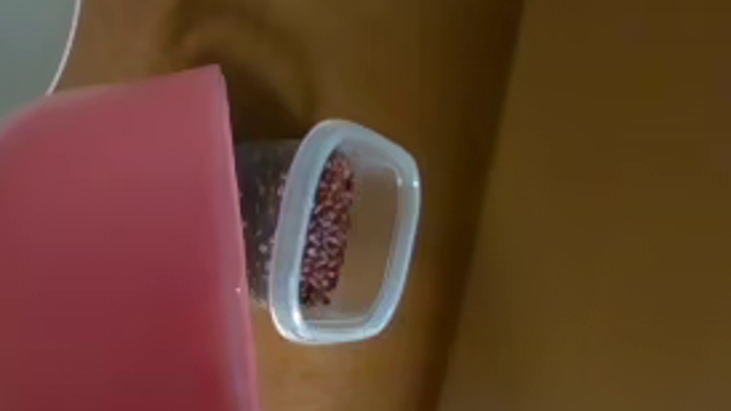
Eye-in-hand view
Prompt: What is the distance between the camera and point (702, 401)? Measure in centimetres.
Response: 83.4 centimetres.

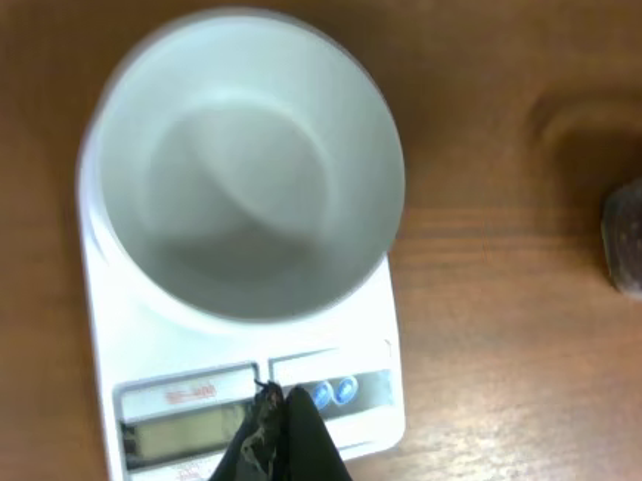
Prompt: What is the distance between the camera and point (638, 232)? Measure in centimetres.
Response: 31.8 centimetres.

